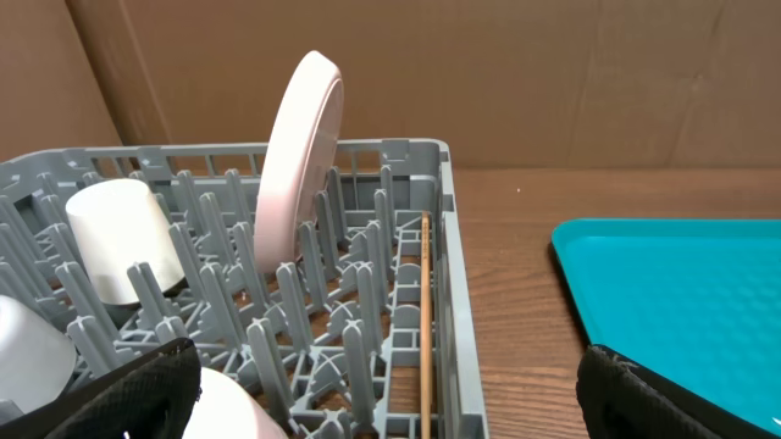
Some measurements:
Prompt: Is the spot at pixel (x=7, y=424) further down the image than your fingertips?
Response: Yes.

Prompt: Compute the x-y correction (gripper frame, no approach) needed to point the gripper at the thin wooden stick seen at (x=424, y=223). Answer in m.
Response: The gripper should go 0.034 meters right and 0.114 meters down.

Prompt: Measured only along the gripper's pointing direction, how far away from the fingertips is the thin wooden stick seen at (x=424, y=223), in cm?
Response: Still 30.1 centimeters.

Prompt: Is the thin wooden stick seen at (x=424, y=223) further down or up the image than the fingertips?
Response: In the image, the thin wooden stick seen at (x=424, y=223) appears further up.

